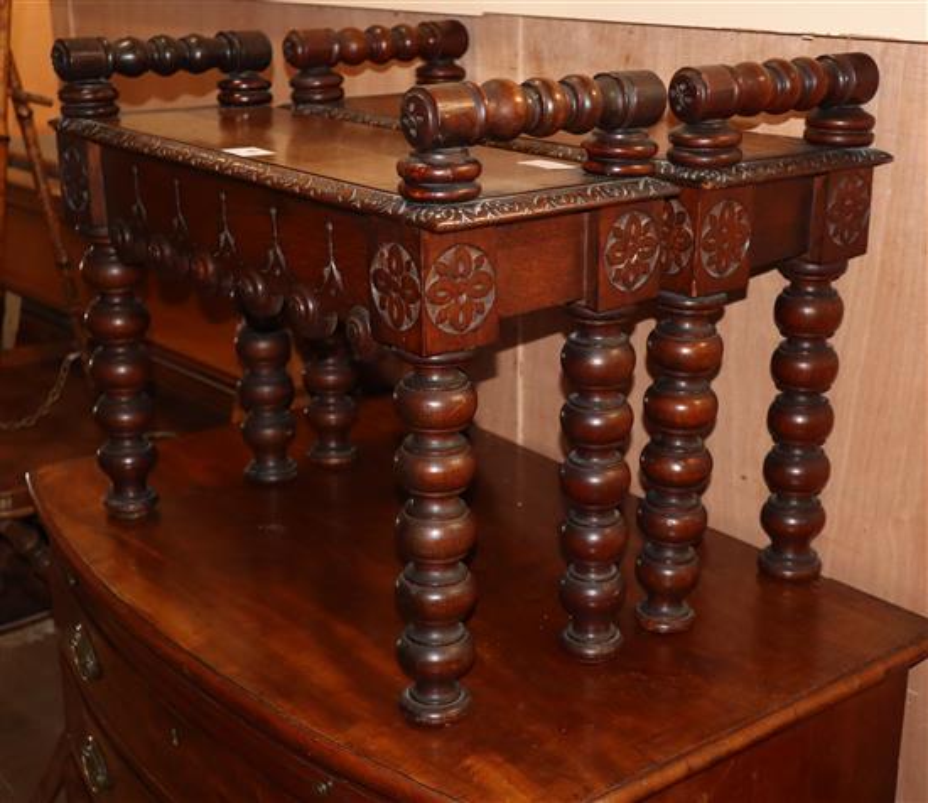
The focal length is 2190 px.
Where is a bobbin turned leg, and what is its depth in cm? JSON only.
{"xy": [436, 537], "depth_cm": 185.7}
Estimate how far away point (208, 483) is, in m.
2.549
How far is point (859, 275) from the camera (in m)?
2.173
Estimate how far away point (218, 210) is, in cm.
207.7
